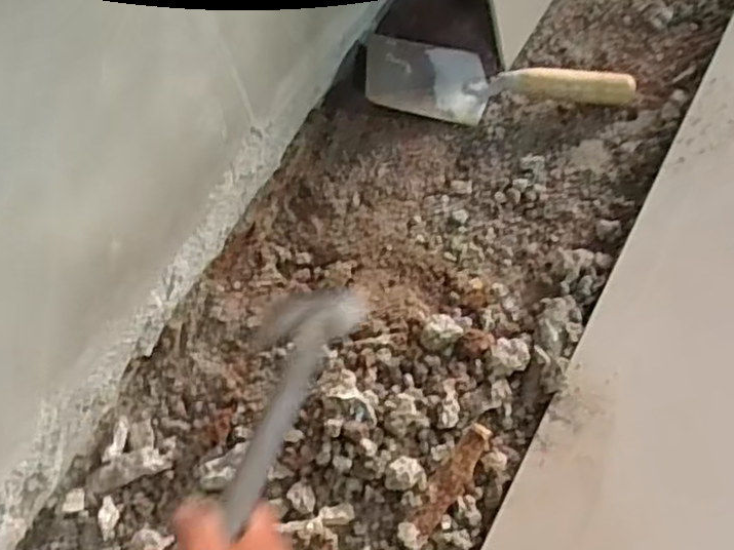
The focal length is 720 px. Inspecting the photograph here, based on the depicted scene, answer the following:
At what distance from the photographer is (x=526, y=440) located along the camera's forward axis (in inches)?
24.34

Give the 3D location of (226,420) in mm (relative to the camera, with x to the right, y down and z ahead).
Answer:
(-122, 126, 635)

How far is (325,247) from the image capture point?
0.734 m

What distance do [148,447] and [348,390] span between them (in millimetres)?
189

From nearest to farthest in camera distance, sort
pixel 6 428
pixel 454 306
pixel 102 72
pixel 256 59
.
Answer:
pixel 102 72 → pixel 6 428 → pixel 256 59 → pixel 454 306

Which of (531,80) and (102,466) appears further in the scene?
(531,80)

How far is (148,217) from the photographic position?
568 millimetres

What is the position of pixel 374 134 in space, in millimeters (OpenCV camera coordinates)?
(8, -151, 779)

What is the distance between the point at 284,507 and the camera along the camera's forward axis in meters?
0.607

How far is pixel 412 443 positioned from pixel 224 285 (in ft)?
0.788

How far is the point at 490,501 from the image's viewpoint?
60.5 cm

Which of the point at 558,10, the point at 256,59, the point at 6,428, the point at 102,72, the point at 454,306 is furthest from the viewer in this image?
the point at 558,10

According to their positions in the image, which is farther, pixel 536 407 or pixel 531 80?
pixel 531 80

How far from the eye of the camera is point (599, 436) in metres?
0.607

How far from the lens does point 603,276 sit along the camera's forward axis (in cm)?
66.9

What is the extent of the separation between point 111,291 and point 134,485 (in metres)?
0.189

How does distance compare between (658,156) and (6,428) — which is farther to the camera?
(658,156)

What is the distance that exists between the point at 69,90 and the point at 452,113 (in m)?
0.441

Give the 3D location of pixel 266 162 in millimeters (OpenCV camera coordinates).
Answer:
(-96, -107, 697)

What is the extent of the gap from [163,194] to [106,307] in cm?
9.9

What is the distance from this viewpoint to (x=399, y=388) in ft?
2.066

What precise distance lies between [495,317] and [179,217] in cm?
29.9

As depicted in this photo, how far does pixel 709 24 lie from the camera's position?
80.0 centimetres
